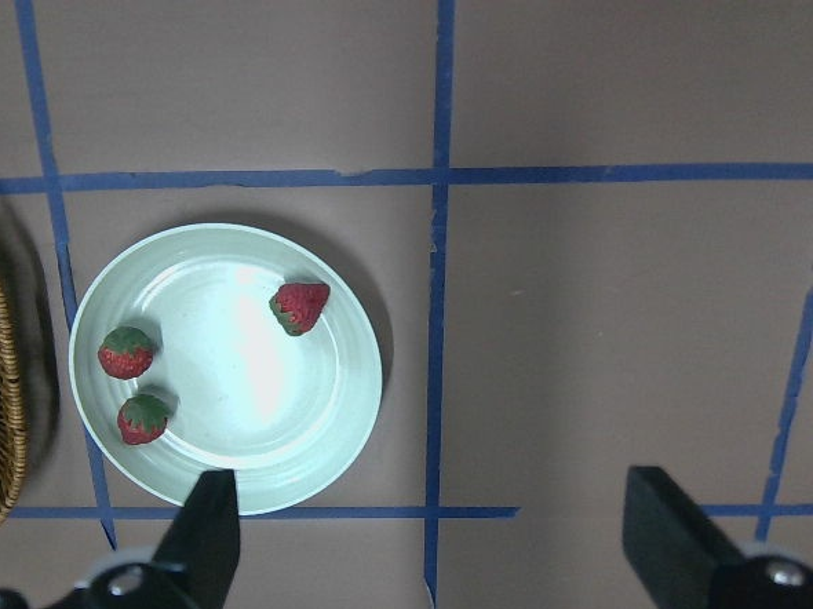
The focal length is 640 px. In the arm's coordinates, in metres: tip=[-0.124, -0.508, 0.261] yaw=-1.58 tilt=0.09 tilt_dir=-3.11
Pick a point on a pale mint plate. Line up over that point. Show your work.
Pale mint plate: at (276, 407)
Where the gripper would land: (407, 271)
Error right in the image ≈ -0.089 m
Error up in the image ≈ -0.091 m
Image right, in the arm's axes = (cos(yaw), sin(yaw)) = (cos(-1.58), sin(-1.58)) = (-0.009, -1.000)
Image up, in the arm's axes = (-sin(yaw), cos(yaw)) = (1.000, -0.009)
Move = error right * image right + error up * image up = -0.089 * (-0.009, -1.000) + (-0.091) * (1.000, -0.009) = (-0.090, 0.090) m
Target = tip + move = (-0.124, -0.508) + (-0.090, 0.090) = (-0.214, -0.418) m
Distance to move = sqrt((-0.090)^2 + 0.090^2) = 0.127 m
Lined up before moving (within 0.02 m)? 0.127 >= 0.02, so no
